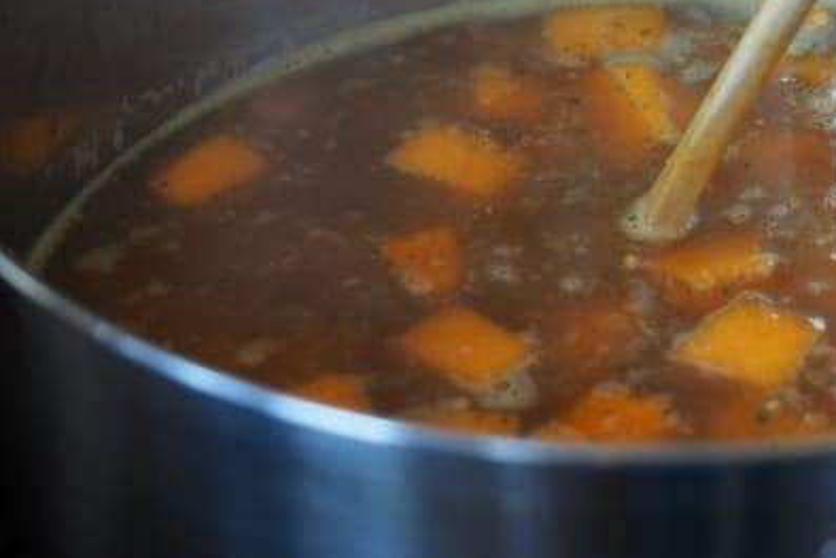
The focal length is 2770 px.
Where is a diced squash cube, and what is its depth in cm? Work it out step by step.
Pixel: (750, 342)
Opposite edges: (673, 349), (815, 340)
Span in pixels = √((815 - 673)² + (349 - 340)²) = 142 px
Physical span ≈ 3.6 cm
Depth = focal length × physical span / span in pixels = 2770 × 3.6 / 142 = 70.2 cm
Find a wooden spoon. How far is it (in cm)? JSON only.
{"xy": [762, 41], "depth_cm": 69.8}
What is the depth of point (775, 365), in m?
0.687
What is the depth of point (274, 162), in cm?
77.8
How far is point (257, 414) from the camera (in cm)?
51.8
